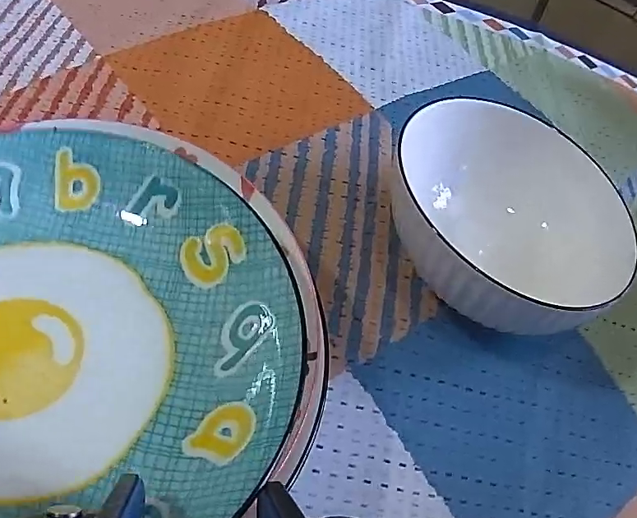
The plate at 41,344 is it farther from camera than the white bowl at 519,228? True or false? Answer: false
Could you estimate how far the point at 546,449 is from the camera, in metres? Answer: 0.247 m
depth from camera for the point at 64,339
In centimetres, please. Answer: 18.4 cm
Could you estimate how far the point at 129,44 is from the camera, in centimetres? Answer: 35.9 cm
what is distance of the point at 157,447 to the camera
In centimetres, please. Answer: 16.6 cm
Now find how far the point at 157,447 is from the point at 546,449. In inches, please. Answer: 6.7 in
